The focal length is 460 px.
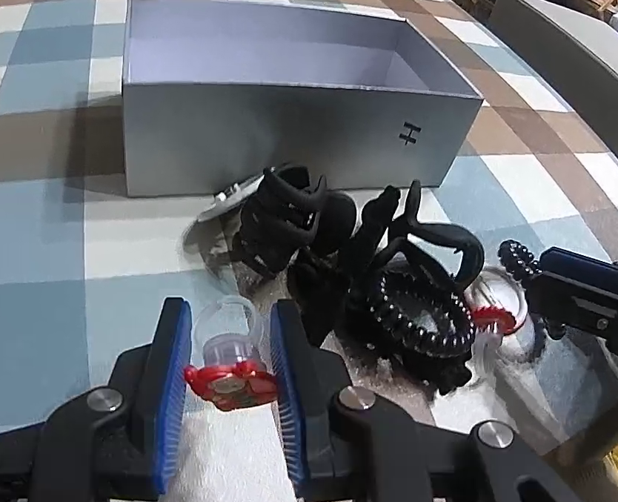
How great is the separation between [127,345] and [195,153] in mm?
90

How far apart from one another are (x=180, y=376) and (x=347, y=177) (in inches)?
6.59

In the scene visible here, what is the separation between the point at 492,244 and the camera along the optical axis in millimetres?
249

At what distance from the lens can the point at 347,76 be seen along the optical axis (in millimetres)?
298

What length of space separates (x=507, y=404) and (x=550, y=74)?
0.490 m

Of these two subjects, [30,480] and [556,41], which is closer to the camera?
[30,480]

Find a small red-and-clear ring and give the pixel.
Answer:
(229, 374)

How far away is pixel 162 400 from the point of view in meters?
0.078

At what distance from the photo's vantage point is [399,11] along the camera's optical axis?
466 mm

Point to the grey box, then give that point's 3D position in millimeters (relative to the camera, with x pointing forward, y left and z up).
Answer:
[295, 109], at (194, 5, 62)

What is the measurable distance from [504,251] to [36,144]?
0.854 ft

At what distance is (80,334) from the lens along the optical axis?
0.158 m

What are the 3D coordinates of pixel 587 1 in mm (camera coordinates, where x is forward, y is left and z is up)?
(1131, -962, 759)

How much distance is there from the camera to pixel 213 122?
0.612 feet

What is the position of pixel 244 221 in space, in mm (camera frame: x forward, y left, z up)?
(180, 26, 12)

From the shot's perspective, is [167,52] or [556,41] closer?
[167,52]

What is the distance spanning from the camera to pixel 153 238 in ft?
0.641

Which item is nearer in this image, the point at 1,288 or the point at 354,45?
the point at 1,288

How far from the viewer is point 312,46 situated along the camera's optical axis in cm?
27.3
